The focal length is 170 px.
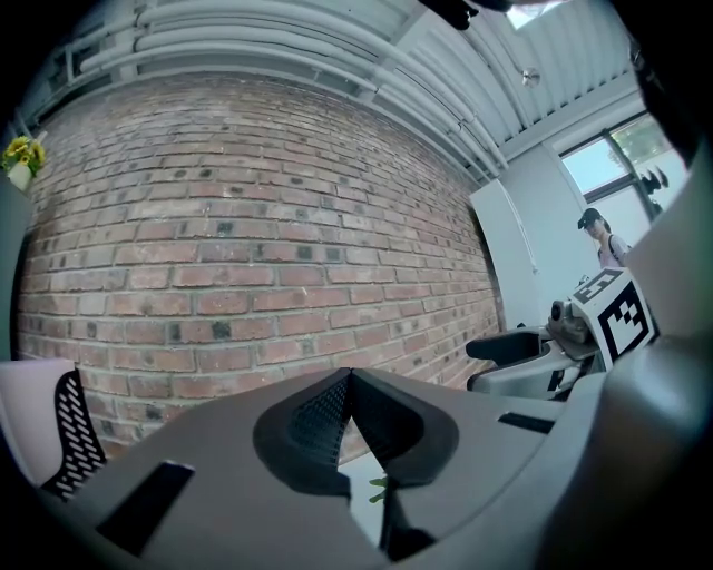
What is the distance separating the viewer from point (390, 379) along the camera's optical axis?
0.296 feet

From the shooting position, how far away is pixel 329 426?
0.077 metres

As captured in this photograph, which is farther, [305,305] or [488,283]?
[488,283]

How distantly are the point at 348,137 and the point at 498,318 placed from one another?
4.876 feet

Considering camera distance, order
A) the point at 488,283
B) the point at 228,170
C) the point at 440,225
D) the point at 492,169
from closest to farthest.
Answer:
the point at 228,170 → the point at 440,225 → the point at 488,283 → the point at 492,169

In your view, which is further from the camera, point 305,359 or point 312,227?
point 312,227

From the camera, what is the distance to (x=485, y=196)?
3.277 feet

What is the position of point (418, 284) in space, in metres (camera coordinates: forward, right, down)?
(0.607, 0.236, -0.002)

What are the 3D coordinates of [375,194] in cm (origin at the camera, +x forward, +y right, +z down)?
(61.2, 8.1, -35.8)

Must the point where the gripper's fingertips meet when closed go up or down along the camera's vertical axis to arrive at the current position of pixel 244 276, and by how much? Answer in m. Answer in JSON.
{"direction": "up", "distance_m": 0.072}

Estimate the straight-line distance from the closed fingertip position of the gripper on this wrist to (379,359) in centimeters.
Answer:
38.5

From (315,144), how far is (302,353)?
722mm

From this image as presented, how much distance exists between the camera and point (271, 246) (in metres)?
0.379

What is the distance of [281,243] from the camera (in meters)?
0.393

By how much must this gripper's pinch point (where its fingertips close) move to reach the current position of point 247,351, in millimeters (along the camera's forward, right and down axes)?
(196, -234, 87)

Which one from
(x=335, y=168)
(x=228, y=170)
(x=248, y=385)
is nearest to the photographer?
(x=248, y=385)

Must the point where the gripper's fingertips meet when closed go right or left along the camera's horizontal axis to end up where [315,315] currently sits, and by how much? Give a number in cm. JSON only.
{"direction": "left", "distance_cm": 10.3}

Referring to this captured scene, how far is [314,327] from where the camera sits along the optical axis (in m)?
0.389

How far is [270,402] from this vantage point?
0.062m

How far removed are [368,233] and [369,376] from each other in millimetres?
502

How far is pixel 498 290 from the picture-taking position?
1.125 meters

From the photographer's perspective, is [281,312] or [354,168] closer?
[281,312]

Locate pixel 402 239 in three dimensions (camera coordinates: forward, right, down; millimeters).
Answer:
(620, 182, -173)

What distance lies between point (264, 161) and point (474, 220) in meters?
1.474

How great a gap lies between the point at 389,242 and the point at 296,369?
48.6cm

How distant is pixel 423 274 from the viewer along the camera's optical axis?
639mm

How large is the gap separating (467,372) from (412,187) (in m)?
0.966
